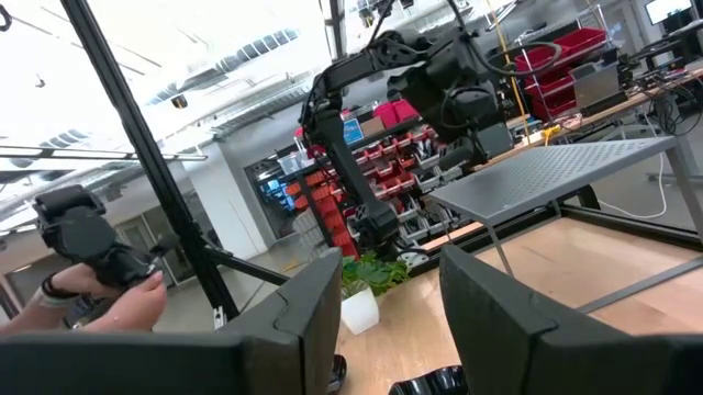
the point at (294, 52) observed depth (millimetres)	4339
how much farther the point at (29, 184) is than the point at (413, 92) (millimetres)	3611
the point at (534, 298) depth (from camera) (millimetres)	70
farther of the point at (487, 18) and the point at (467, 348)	point at (487, 18)
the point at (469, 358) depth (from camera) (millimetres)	83
